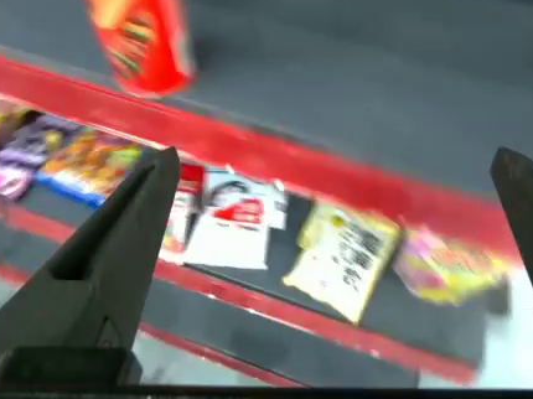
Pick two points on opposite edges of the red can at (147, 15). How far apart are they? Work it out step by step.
Real span: about 6.1 cm
Edge pixels: (94, 29), (182, 6)
Apparent span = sqrt((182 - 94)^2 + (29 - 6)^2) = 91 px
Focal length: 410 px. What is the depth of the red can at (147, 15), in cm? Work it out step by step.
Distance = focal length * real span / apparent span = 410 * 6.1 / 91 = 27.5 cm
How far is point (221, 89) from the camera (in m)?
0.34
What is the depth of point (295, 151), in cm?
31.5
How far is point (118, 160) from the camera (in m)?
0.77
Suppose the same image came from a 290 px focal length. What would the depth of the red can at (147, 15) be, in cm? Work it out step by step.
Distance = focal length * real span / apparent span = 290 * 6.1 / 91 = 19.4 cm
